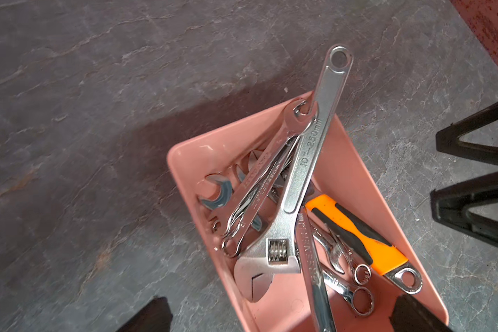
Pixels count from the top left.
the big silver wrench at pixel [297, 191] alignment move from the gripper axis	Right by 1.5 centimeters; down by 2.9 centimeters.
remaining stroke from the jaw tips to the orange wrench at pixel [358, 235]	11.4 centimeters.
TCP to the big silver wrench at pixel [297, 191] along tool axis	13.4 centimeters.
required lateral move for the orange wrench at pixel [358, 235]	Right.
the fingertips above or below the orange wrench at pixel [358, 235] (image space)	Below.
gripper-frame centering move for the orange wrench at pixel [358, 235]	Right by 7.4 centimeters; down by 6.2 centimeters.
